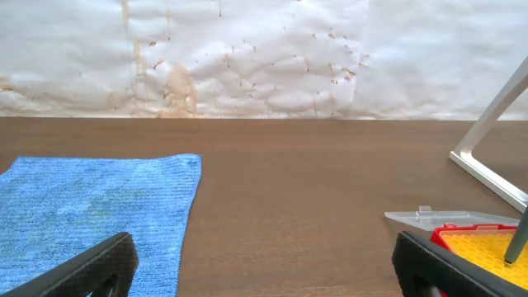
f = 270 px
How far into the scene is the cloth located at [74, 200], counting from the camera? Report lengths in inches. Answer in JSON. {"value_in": 14}
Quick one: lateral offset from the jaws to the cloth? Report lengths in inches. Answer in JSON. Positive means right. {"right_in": -10}
